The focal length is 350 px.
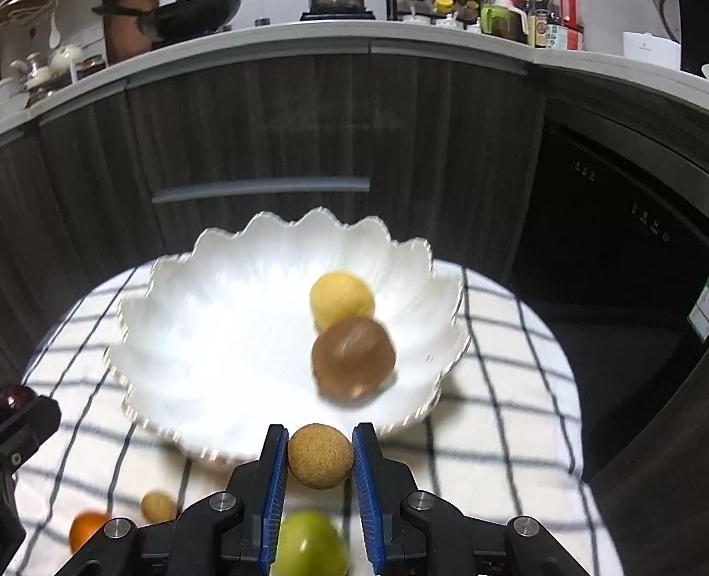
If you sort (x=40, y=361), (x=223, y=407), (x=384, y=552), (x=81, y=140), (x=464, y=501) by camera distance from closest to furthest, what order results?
(x=384, y=552)
(x=464, y=501)
(x=223, y=407)
(x=40, y=361)
(x=81, y=140)

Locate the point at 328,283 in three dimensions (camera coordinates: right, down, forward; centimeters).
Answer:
(-2.2, -0.4, 29.8)

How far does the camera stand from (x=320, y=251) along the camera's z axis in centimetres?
38.2

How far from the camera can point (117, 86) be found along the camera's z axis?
0.64 metres

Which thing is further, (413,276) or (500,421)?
(413,276)

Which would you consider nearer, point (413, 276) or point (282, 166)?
point (413, 276)

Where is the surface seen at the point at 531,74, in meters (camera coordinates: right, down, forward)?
(0.418, -0.512, 0.641)

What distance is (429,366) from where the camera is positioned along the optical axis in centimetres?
25.8

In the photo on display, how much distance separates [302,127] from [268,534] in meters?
0.82

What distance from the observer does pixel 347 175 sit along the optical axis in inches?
32.63

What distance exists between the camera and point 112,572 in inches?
1.46

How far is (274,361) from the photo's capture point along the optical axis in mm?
295

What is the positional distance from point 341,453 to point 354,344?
0.14 metres

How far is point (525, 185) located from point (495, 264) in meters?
0.25

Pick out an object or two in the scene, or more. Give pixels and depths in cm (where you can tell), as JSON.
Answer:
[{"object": "green apple", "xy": [308, 552], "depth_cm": 14.0}, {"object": "kitchen counter", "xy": [314, 34]}, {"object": "brown fruit", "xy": [351, 357], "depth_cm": 24.3}, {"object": "small tan round fruit", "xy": [320, 454], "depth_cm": 10.3}, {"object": "bowl", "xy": [211, 336], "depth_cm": 31.7}, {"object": "yellow fruit", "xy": [342, 300], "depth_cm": 28.7}]

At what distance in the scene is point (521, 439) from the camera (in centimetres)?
23.9

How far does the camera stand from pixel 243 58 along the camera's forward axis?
64.6 centimetres
